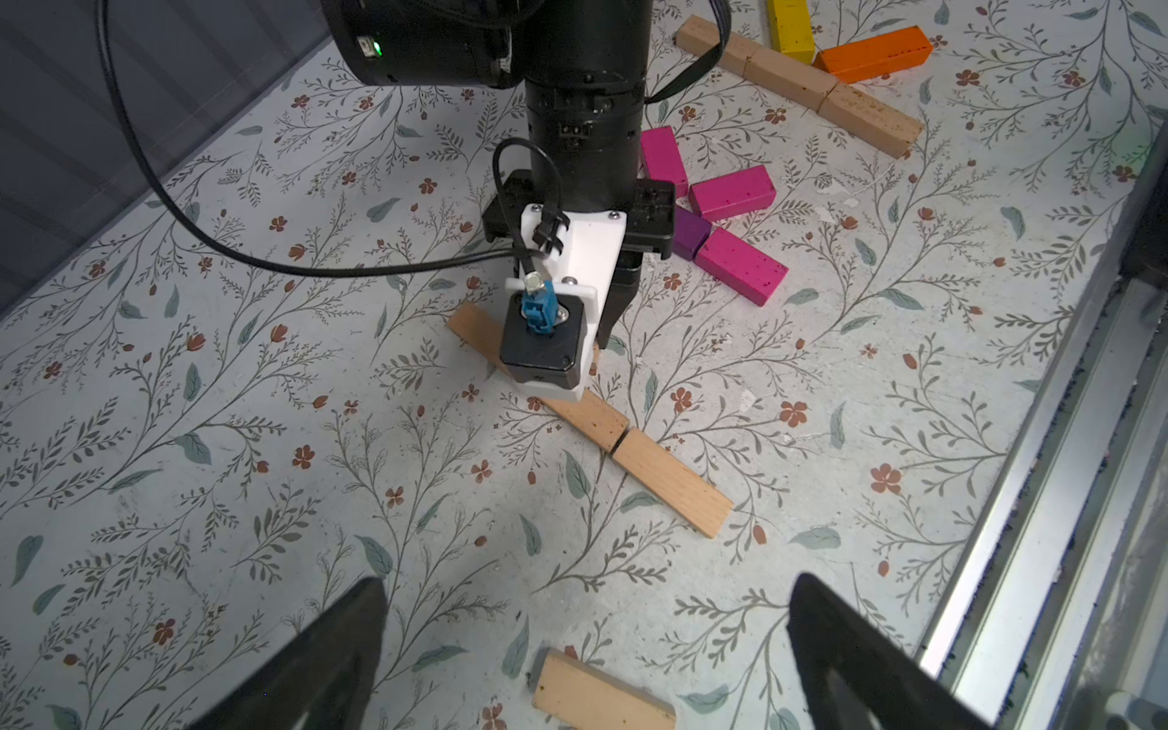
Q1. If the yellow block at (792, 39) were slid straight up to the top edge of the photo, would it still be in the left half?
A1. No

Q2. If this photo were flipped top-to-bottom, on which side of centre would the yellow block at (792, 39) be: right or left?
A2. Right

